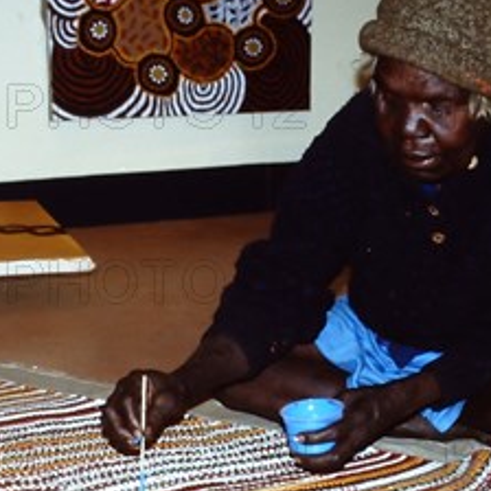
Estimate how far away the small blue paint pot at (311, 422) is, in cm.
153.8
